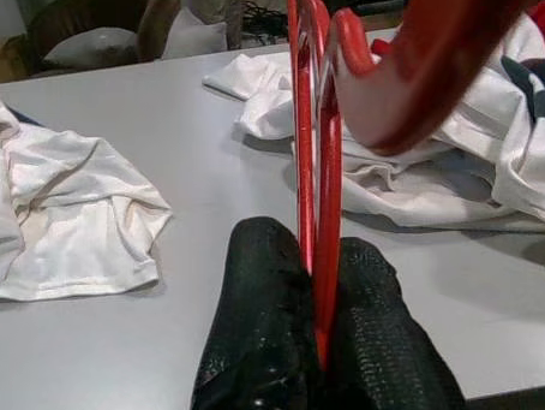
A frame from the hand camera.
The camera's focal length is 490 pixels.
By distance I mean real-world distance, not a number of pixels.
A straight line from point 486,179 to point 213,167 would be 22.2 cm long.
For point 495,343 versus point 486,179, the deeper object is point 486,179.
In camera coordinates, point 5,116 has a depth of 36.5 cm.
